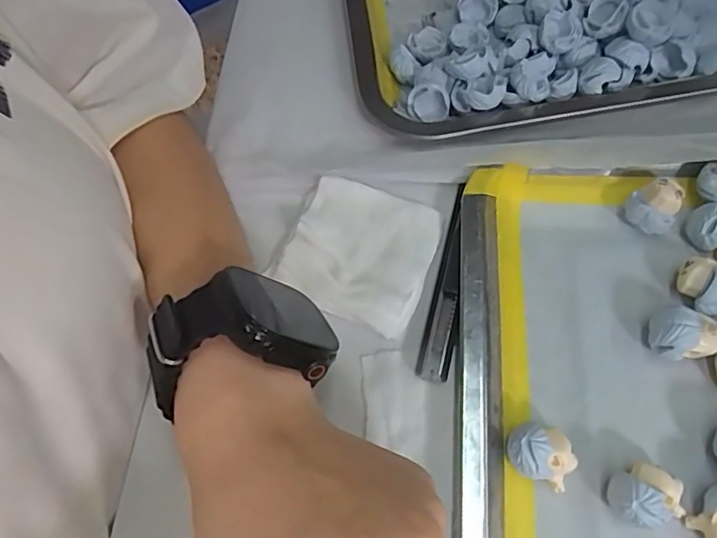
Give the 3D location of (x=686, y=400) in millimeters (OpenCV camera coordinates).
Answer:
(147, 59, 237)

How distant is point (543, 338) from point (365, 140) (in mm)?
147

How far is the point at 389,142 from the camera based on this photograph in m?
0.310

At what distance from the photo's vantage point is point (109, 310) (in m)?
0.212

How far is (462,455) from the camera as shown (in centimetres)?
22.7

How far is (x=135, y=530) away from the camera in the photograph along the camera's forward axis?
0.818ft

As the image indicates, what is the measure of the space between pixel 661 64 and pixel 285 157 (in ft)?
0.714

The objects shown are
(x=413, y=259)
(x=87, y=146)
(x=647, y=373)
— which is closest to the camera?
(x=87, y=146)

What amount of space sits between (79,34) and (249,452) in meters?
0.186

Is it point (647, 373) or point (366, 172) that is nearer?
point (647, 373)

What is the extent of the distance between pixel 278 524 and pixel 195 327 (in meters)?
0.068

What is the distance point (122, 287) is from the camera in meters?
0.217

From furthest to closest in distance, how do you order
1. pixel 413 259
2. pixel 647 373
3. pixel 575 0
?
pixel 575 0
pixel 413 259
pixel 647 373

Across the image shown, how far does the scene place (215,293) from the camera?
0.199 meters

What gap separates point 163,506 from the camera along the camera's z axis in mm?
250

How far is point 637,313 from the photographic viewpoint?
256 mm

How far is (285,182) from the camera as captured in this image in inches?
12.30

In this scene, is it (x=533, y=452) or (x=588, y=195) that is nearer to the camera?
(x=533, y=452)

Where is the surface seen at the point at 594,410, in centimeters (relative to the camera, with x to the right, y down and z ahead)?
(10.6, 6.4, 24.2)

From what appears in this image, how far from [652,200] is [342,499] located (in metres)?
0.205

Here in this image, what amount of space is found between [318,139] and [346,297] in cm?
10.0

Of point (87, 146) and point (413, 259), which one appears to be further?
point (413, 259)

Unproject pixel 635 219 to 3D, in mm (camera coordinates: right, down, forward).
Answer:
(139, -25, 268)
